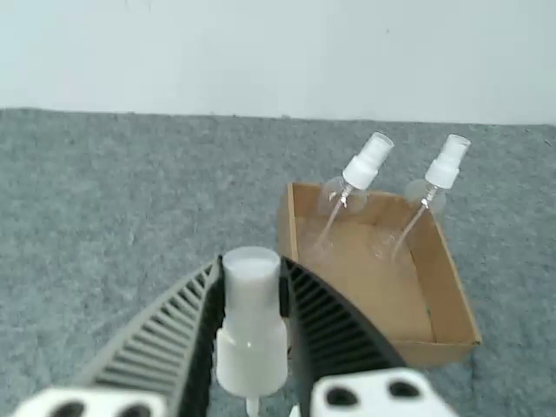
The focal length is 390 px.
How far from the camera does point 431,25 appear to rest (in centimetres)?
48.2

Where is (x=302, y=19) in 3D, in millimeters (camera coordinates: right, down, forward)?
(29, -217, 444)

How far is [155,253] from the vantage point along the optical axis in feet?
1.180

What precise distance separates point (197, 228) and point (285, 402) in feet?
0.576

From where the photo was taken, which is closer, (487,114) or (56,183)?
(56,183)

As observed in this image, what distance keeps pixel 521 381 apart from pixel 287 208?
0.254 m

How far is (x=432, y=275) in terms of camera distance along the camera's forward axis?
0.386m

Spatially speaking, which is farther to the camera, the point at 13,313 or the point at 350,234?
the point at 350,234

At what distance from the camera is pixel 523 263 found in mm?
429

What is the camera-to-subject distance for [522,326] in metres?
0.374

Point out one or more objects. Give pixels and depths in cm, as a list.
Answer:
- box [439,287]: 37.5 cm

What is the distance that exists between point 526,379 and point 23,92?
1.901 ft

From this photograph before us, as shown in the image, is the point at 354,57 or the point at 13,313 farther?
the point at 354,57

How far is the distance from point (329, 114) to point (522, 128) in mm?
314

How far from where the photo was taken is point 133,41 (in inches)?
16.59

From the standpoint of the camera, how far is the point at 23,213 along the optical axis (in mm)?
361

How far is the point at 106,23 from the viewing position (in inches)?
15.88

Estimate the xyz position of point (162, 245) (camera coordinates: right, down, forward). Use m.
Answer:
(-0.107, 0.032, 0.366)
